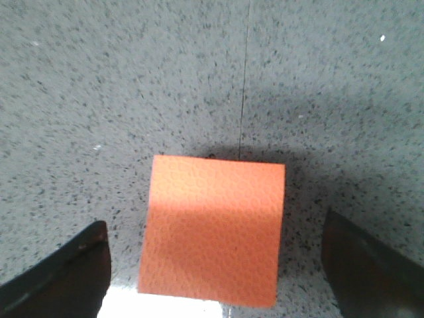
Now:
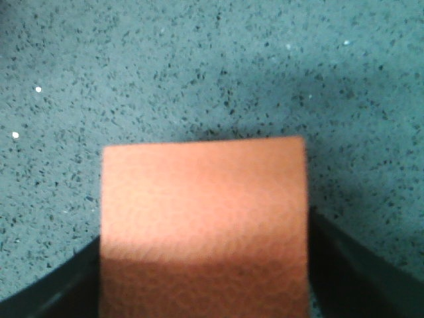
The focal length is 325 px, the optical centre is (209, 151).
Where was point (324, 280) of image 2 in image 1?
on the gripper
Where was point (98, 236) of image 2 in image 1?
on the gripper
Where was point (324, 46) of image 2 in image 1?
[16, 47]
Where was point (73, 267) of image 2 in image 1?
on the gripper
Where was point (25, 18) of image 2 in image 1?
out of view
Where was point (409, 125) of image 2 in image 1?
[57, 96]
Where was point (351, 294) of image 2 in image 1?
on the gripper
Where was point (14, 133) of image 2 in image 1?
out of view
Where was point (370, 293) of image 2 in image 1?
on the gripper
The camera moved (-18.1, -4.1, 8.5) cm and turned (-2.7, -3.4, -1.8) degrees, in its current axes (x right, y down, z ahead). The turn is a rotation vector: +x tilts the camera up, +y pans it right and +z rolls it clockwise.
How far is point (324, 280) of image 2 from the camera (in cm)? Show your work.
In image 1: it moves with the camera, so can't triangulate
Depth: about 11.1 cm
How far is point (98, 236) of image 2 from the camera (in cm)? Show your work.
In image 1: it moves with the camera, so can't triangulate
Depth: about 10.0 cm
